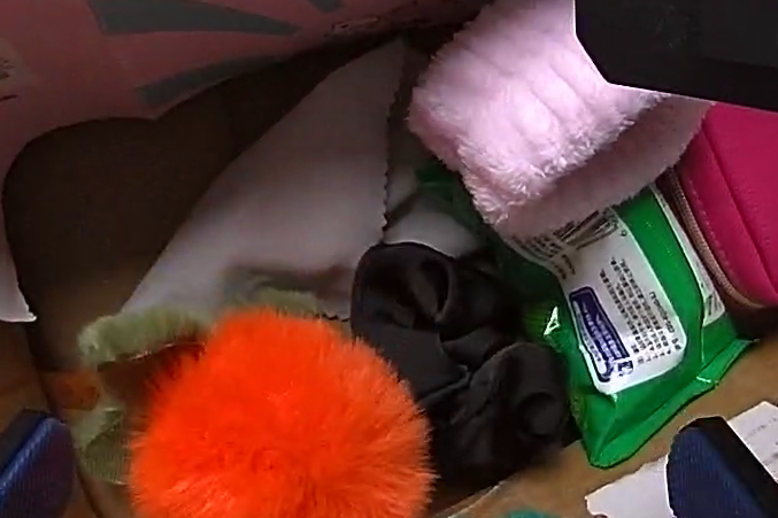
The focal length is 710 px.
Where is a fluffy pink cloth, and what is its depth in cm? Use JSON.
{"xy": [524, 114], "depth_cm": 15.9}
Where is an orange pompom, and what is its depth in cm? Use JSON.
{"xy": [277, 464], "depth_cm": 14.2}
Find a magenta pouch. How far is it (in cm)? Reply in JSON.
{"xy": [777, 194], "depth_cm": 19.1}
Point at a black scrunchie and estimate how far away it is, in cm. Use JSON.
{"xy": [455, 366], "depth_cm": 18.4}
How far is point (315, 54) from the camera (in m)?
0.21
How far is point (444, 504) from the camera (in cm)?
19.7
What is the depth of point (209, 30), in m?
0.16
